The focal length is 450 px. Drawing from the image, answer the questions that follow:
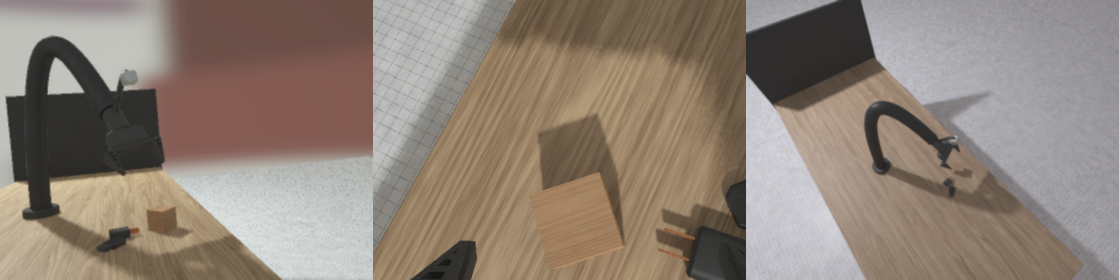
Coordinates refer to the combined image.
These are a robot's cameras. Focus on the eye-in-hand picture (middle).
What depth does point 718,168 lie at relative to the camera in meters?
0.282

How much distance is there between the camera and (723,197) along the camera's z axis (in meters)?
0.277

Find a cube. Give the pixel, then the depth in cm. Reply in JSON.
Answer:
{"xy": [576, 221], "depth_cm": 24.8}

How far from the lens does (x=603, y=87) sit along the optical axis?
308 mm

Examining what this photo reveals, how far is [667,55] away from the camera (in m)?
0.306

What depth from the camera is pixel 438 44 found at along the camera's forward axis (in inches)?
41.25

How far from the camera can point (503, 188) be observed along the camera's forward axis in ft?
0.995

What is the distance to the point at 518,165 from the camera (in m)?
0.305

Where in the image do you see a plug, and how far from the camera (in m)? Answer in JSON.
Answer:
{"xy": [707, 254], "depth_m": 0.256}
